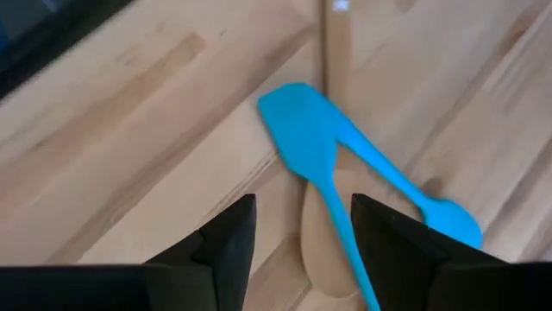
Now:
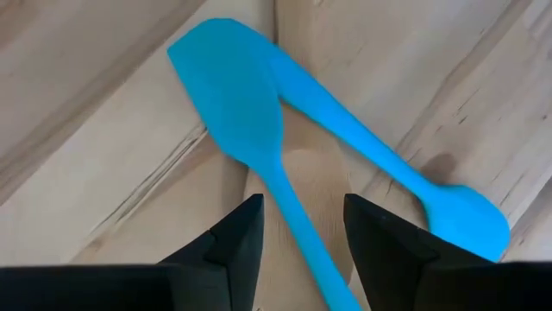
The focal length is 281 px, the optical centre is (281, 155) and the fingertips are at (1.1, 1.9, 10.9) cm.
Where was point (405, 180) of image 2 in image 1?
[409, 193]
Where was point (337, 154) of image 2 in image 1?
[366, 173]
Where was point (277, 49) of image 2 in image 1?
[329, 102]
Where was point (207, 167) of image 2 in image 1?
[275, 181]
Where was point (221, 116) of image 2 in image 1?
[292, 146]
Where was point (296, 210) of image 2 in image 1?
[342, 211]
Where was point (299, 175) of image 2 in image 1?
[343, 187]
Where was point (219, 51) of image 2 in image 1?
[294, 102]
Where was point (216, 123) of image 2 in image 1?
[288, 147]
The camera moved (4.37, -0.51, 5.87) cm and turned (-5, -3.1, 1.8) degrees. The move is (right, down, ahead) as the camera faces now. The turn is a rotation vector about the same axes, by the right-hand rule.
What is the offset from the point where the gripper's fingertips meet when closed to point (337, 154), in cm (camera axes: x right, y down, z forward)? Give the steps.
In image 1: (366, 173)
Lens distortion: small
Without the rotation = (366, 173) rotated by (5, 3.1, -1.8) degrees = (383, 146)
Shift in x = 383 − 337 = 46 px
Pixels from centre = 383 − 281 = 102 px
Depth = (focal length × move right − pixels from centre × move ahead) ÷ shift = (281 × 4.37 − 102 × 5.87) ÷ 46 = (1227.97 − 598.74) ÷ 46 = 629.23 ÷ 46 = 13.7 cm
Right of the camera = (x − centre x) × depth ÷ focal length = (337 − 281) × 13.7 ÷ 281 = 2.7 cm
Down from the camera = (y − centre y) × depth ÷ focal length = (154 − 155) × 13.7 ÷ 281 = 0.0 cm
Offset = (right, down, depth) − fingertips = (2.7, 0.0, 13.7) − (1.1, 1.9, 10.9) = (1.6, -1.9, 2.8) cm
Is that point where the fingertips would close? no
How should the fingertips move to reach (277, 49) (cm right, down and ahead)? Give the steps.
In image 1: (329, 102)
Lens distortion: small
Without the rotation = (329, 102) rotated by (5, 3.1, -1.8) degrees = (344, 74)
Shift in x = 344 − 277 = 67 px
Pixels from centre = 344 − 281 = 63 px
Depth = (focal length × move right − pixels from centre × move ahead) ÷ shift = (281 × 4.37 − 63 × 5.87) ÷ 67 = (1227.97 − 369.81) ÷ 67 = 858.16 ÷ 67 = 12.8 cm
Right of the camera = (x − centre x) × depth ÷ focal length = (277 − 281) × 12.8 ÷ 281 = -0.2 cm
Down from the camera = (y − centre y) × depth ÷ focal length = (49 − 155) × 12.8 ÷ 281 = -4.8 cm
Offset = (right, down, depth) − fingertips = (-0.2, -4.8, 12.8) − (1.1, 1.9, 10.9) = (-1.3, -6.7, 1.9) cm
Is that point where the fingertips would close? no
